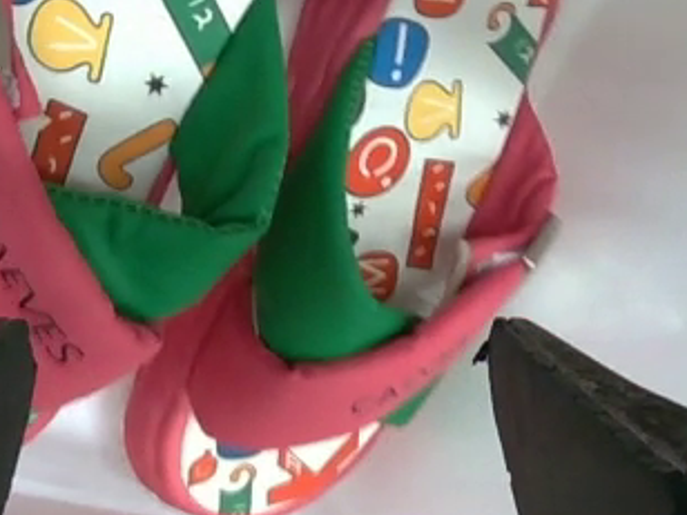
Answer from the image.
[INFO] distance camera to the point at (536, 172): 298 mm
[INFO] the point at (659, 406) depth from viewpoint: 103 mm
[INFO] the point at (518, 88) z-depth: 298 mm
[INFO] depth reading for the point at (572, 389): 109 mm
[INFO] depth of the point at (565, 391): 112 mm
